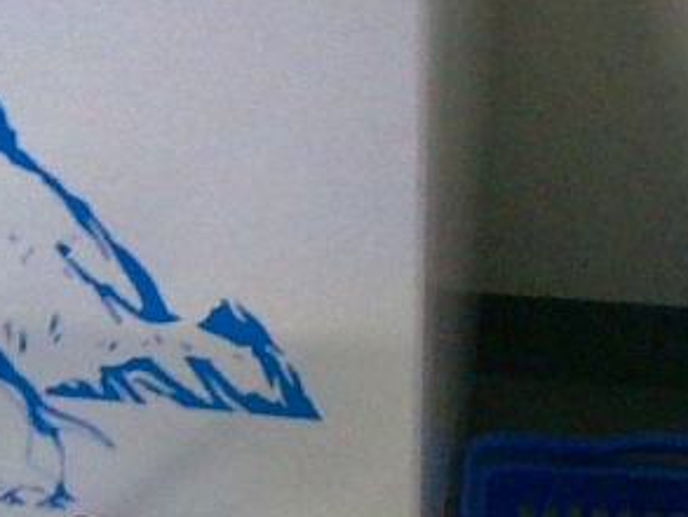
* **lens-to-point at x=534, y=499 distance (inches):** 23.4
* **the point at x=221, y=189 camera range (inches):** 11.9
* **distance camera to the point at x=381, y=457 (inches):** 13.3
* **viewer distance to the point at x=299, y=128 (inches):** 11.4
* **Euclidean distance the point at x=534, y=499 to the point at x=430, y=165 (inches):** 13.9
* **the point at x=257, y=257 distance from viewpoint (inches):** 12.2
